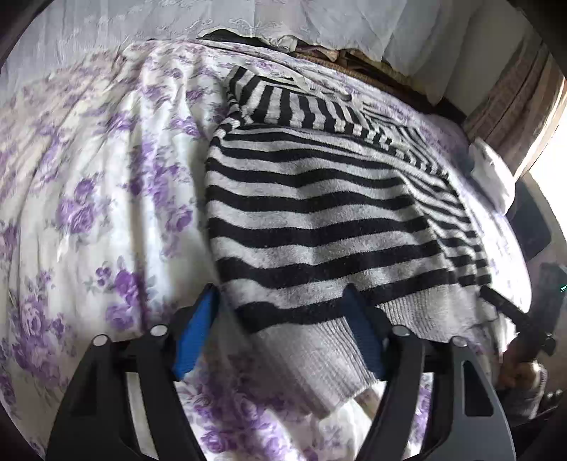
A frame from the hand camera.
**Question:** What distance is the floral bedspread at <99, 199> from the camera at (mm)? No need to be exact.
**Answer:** 107

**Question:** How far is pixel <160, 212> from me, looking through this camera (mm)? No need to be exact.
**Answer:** 124

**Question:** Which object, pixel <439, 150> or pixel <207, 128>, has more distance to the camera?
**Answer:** pixel <439, 150>

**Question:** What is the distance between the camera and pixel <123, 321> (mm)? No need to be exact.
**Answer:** 84

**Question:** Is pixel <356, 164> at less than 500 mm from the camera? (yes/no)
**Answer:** Yes.

